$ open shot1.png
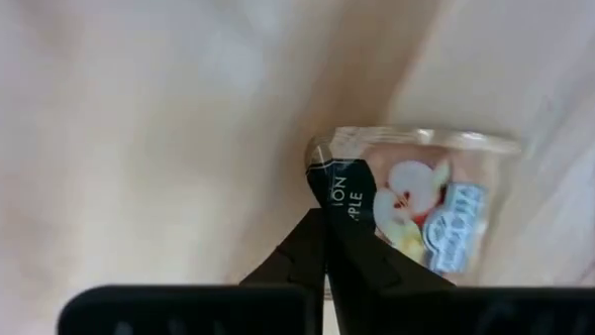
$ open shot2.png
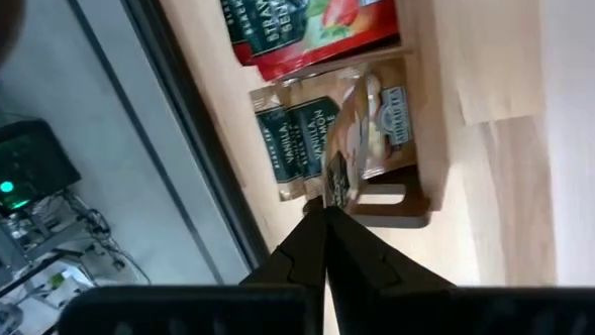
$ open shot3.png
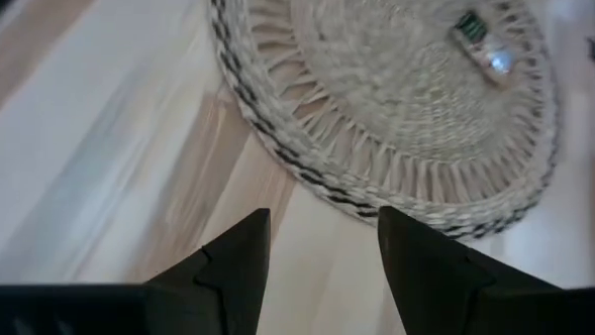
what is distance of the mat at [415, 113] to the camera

Somewhere near 26.7 cm.

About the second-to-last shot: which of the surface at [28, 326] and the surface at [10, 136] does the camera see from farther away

The surface at [28, 326] is farther.

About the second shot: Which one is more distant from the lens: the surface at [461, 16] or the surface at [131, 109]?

I'd go with the surface at [131, 109].

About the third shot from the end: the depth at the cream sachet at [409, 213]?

Depth: 10.4 cm.

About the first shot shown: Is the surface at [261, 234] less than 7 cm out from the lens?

no

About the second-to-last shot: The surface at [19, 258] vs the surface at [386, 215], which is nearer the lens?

The surface at [386, 215] is the nearer one.

